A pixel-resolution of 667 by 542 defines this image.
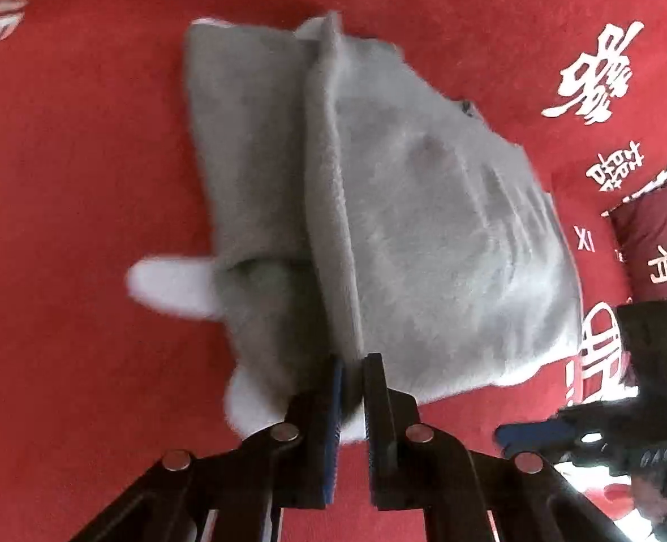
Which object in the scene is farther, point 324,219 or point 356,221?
point 356,221

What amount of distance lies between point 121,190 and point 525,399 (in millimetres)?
380

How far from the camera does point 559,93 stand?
33.4cm

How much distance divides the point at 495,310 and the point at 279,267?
6.51 inches

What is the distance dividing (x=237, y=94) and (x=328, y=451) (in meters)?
0.184

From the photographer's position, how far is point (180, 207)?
0.547ft

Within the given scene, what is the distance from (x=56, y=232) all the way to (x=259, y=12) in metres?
0.219

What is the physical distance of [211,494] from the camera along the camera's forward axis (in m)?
0.061

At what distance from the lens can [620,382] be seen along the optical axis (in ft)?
2.036

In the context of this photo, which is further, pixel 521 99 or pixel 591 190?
pixel 591 190

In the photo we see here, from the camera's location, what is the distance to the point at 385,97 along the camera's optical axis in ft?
0.775

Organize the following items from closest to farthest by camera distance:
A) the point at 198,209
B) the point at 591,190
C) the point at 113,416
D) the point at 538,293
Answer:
the point at 113,416
the point at 198,209
the point at 538,293
the point at 591,190

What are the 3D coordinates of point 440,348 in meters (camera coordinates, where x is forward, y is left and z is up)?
(0.189, -0.061, -0.044)

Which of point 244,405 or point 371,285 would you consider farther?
point 371,285

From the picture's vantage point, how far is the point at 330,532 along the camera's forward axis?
15.9cm

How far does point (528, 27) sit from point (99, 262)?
1.309 feet

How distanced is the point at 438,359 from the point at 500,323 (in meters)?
0.080

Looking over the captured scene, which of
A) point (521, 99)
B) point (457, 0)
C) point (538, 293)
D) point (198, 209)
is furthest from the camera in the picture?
point (521, 99)

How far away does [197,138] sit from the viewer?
6.41 inches

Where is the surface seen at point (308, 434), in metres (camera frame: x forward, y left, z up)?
(0.081, 0.007, -0.042)

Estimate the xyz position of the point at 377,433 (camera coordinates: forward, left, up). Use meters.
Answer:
(0.082, -0.011, -0.042)

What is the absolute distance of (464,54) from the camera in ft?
0.930

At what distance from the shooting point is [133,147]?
0.527 ft
